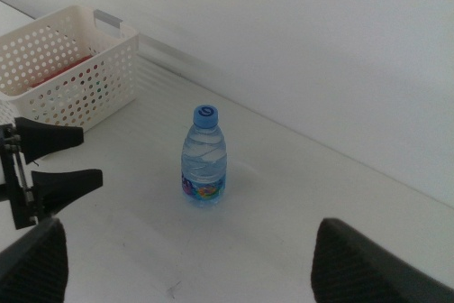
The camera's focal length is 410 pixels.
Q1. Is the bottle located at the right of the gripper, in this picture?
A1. Yes.

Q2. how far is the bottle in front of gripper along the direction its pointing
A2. Approx. 0.385 meters.

